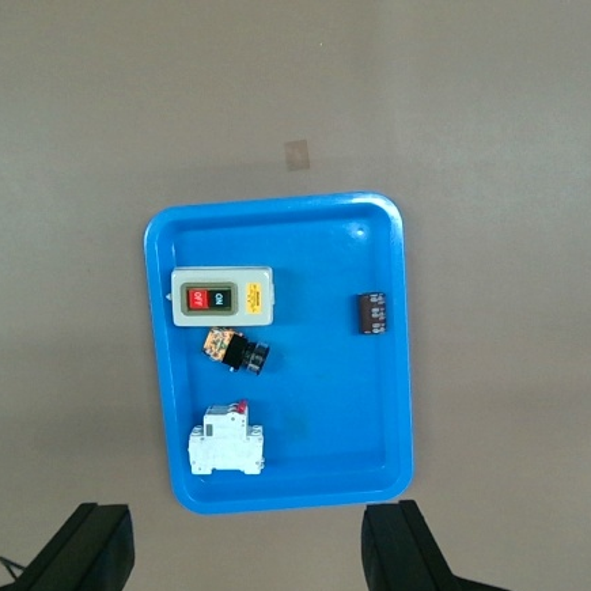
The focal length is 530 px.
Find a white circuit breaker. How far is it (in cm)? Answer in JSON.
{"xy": [224, 444], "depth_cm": 56.0}
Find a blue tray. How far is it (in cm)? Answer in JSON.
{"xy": [329, 397], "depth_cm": 58.9}
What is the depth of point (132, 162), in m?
0.548
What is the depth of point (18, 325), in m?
0.574
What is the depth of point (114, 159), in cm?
54.7
